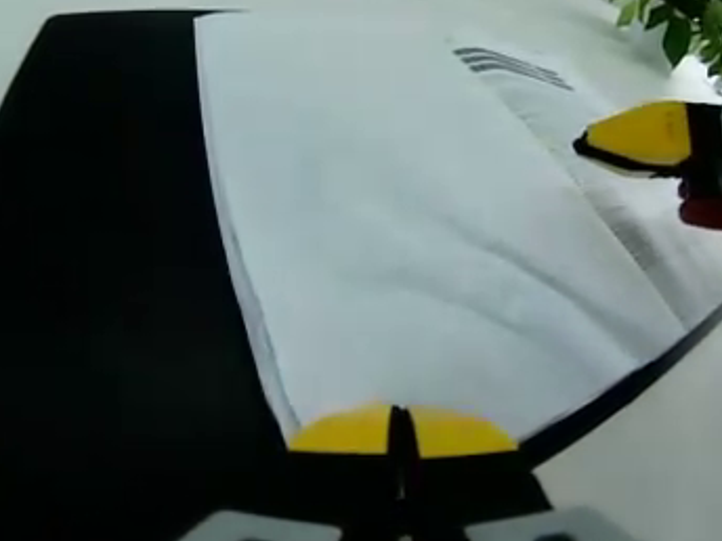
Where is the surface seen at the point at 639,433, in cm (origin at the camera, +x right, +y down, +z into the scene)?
(11.1, 7.2, 14.8)

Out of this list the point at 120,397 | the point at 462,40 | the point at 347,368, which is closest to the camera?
the point at 120,397

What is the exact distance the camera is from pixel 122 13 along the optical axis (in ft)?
0.776

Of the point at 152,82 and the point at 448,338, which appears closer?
the point at 448,338

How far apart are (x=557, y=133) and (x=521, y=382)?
195 mm

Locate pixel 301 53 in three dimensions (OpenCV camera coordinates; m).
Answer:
(-0.039, -0.133, 0.249)

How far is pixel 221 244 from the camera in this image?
0.502 ft

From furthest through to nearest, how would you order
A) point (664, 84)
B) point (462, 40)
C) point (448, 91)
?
point (664, 84) > point (462, 40) > point (448, 91)

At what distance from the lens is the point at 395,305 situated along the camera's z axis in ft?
0.503

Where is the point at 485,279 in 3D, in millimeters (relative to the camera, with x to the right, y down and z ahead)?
(49, 4, 169)

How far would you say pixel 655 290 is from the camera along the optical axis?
0.191m

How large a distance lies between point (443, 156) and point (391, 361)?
0.119m

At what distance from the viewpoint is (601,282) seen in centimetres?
18.4

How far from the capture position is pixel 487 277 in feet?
0.558

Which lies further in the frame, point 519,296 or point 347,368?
point 519,296

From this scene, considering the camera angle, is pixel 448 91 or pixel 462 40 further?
pixel 462 40

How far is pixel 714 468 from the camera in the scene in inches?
5.56

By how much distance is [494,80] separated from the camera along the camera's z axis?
11.49 inches

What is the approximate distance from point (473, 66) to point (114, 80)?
248mm

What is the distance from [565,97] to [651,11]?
575 mm

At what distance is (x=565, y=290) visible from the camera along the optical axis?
175 mm

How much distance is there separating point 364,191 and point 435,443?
0.118 m

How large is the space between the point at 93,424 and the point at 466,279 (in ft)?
0.456
